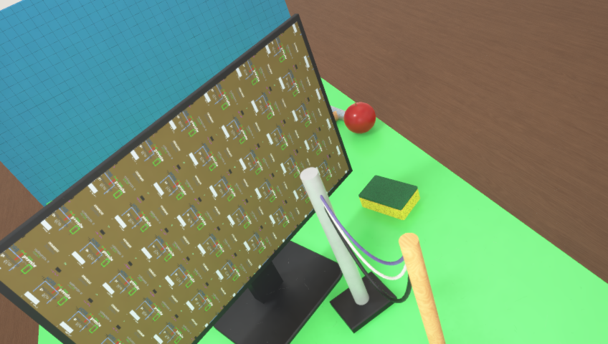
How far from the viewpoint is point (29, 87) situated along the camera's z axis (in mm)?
1228

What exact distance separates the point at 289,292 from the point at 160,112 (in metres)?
0.802

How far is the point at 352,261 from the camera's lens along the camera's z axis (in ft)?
2.309

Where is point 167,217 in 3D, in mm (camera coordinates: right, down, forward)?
(-186, 62, 635)

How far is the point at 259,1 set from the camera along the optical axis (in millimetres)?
1368

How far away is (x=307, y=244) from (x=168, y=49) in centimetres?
74.8

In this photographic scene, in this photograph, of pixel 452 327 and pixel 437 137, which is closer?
pixel 452 327

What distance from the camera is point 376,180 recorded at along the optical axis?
950 mm

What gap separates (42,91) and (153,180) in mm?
845

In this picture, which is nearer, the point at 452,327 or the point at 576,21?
the point at 452,327

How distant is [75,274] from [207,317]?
23.5 cm

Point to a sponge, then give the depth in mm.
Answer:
(389, 197), 900 mm

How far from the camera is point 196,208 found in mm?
666

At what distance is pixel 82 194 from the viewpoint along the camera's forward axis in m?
0.544

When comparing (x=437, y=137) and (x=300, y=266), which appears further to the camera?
(x=437, y=137)

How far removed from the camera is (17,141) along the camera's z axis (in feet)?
4.199

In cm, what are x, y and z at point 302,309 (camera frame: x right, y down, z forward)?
(-0.3, 23.8, 80.1)

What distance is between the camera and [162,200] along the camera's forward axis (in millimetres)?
623

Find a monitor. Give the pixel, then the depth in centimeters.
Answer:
(193, 216), 66.6 centimeters
